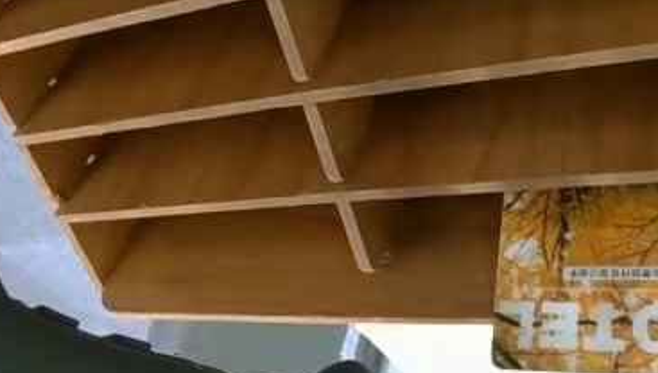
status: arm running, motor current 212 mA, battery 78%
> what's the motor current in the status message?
the motor current is 212 mA.
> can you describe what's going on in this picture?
a wooden organizer with several open compartments fills most of the view, seen at a tilt. at the lower right there's a card or booklet with a yellow autumn tree picture and big pale letters that look upside down. some dark shapes show along the bottom left edge.
> How far is point x=529, y=174 from me, looking through this camera (cm)? A rough figure will do. Number only.
16
> i need the depth for point x=581, y=286
Report lengths in cm. A rough figure will do. Number only.
16
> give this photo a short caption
wooden compartments and an autumn-print card
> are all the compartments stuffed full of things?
no, they look mostly empty
> For the log: distance between the yellow card @ x=619, y=280 and point x=474, y=302 (cm)? A rough figure will do. Number only.
4
> Estimate the camera's range to the yellow card @ x=619, y=280. Report lengths in cm. A rough figure will do. Number only.
16
